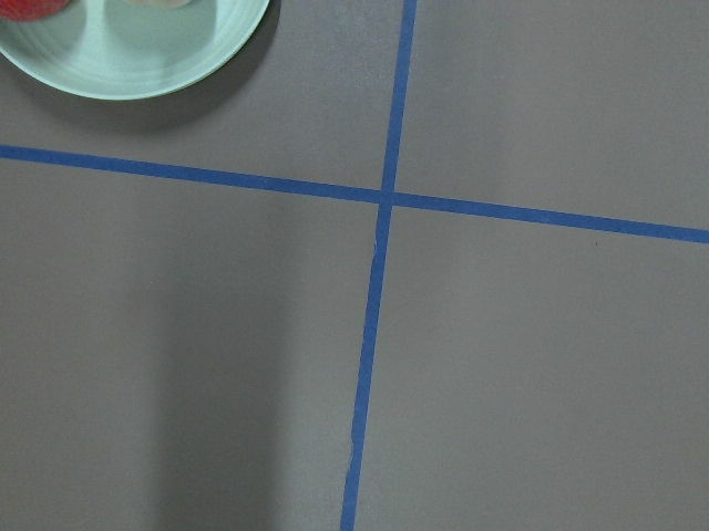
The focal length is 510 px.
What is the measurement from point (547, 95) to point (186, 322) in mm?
328

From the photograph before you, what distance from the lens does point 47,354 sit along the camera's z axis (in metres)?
0.379

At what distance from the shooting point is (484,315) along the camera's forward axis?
15.42 inches

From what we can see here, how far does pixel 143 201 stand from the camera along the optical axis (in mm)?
387

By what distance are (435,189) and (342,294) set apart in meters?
0.108

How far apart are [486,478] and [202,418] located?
21.8cm

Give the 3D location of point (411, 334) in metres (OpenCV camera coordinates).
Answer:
(0.044, 0.053, 0.389)

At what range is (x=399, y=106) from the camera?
1.300 feet

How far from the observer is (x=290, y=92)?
39.5 centimetres

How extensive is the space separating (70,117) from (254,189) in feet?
0.491

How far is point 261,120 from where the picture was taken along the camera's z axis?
1.290ft

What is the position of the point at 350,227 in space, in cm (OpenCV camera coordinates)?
(-0.2, -2.9, 39.2)

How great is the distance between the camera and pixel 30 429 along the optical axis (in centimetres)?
37.6

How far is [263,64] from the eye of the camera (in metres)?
0.395

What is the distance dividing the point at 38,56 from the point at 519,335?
410mm

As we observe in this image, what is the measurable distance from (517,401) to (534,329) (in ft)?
0.184

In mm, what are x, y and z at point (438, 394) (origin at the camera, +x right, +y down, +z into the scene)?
(64, 98, 388)

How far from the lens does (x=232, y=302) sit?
1.266 feet
